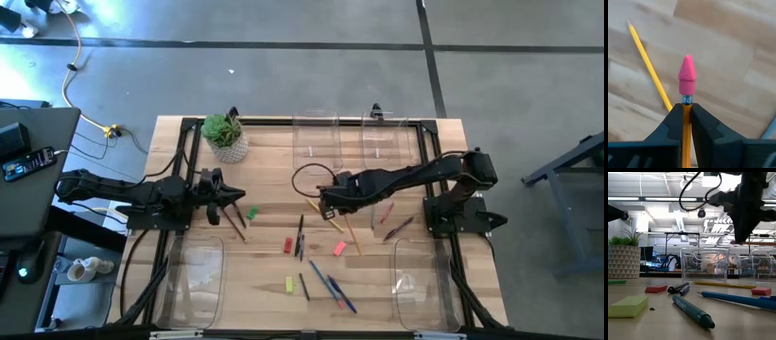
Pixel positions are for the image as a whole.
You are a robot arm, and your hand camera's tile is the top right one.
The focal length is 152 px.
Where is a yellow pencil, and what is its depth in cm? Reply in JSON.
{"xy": [647, 60], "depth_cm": 20.9}
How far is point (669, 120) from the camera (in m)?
0.078
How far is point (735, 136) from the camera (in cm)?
6.2
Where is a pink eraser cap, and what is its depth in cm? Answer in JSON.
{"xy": [688, 74], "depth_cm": 9.5}
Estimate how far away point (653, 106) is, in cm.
22.1
